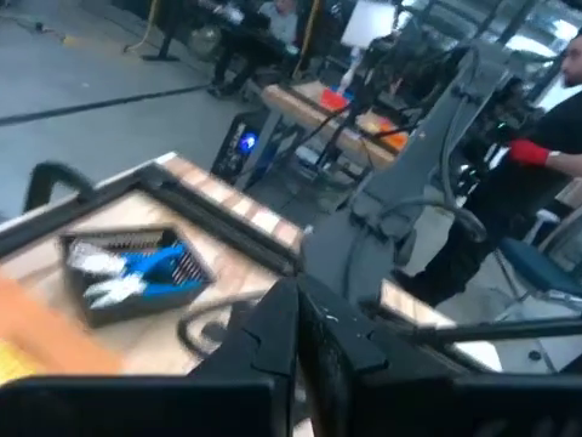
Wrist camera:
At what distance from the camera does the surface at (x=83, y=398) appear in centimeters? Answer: 3.3
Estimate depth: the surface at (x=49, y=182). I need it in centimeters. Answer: 54.2
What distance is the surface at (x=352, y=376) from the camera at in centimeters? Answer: 6.1
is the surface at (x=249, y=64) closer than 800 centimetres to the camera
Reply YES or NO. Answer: YES
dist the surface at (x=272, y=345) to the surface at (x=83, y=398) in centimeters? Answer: 3.6
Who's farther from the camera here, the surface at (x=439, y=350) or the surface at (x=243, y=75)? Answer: surface at (x=243, y=75)
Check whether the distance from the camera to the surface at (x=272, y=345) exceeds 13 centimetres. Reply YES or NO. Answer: NO
